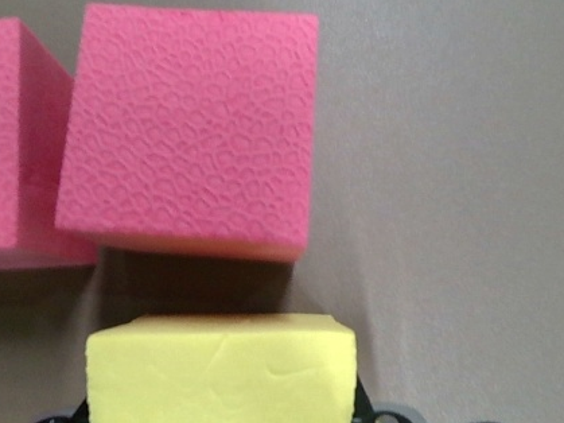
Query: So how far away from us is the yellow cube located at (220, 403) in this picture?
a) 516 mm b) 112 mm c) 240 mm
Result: b) 112 mm
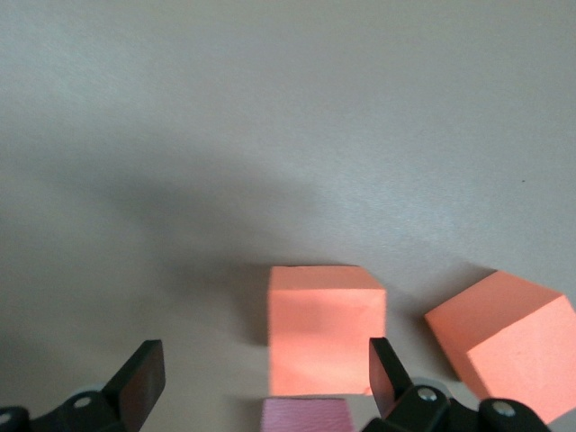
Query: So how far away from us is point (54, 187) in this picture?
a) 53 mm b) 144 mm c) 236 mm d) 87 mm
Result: c) 236 mm
